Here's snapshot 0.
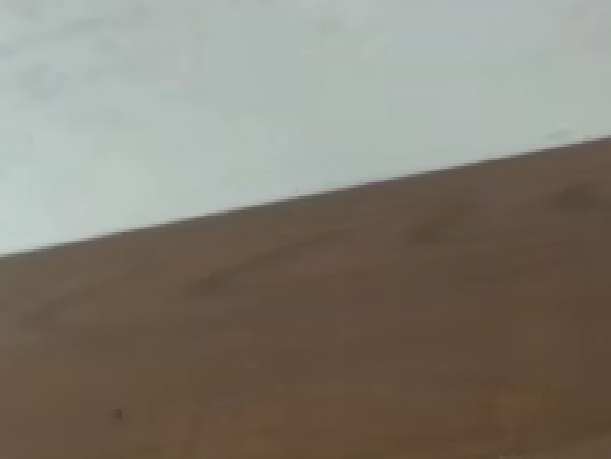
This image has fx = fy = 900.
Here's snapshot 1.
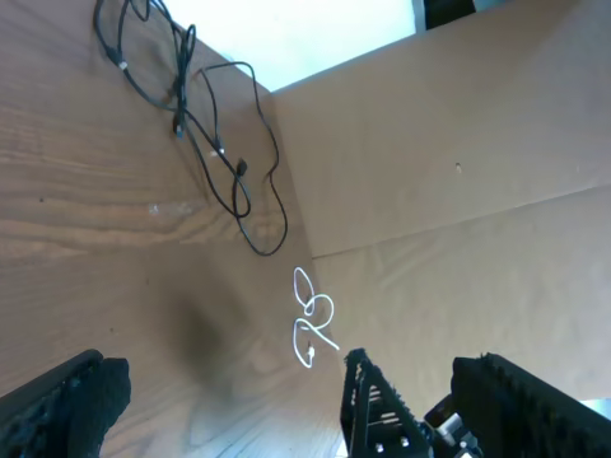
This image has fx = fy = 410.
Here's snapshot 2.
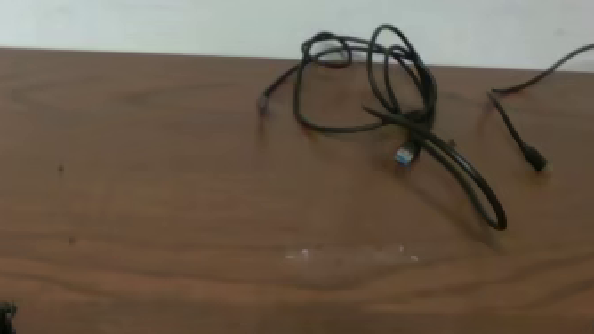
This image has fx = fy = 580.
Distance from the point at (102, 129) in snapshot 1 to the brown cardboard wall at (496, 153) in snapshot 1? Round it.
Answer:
73 centimetres
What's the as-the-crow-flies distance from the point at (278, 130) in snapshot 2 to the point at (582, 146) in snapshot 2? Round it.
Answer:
26 centimetres
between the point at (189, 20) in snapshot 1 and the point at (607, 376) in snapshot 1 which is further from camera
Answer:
The point at (607, 376) in snapshot 1
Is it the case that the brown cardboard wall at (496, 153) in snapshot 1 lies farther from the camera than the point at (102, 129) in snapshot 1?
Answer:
Yep
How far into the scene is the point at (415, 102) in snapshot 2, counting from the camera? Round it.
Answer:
54 centimetres
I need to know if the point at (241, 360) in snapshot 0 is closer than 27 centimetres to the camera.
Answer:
Nope
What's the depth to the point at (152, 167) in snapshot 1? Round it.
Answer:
49 centimetres
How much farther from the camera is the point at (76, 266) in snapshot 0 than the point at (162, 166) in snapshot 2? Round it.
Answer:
19 centimetres
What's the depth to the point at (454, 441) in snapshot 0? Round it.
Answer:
36 centimetres
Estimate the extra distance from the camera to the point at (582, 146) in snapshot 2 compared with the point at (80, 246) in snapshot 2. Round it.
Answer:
13 centimetres
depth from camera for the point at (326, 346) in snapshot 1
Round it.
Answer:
92 centimetres
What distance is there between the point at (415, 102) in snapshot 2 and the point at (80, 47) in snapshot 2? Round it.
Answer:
35 centimetres
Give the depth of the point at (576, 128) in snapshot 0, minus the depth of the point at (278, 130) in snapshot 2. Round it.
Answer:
11 centimetres
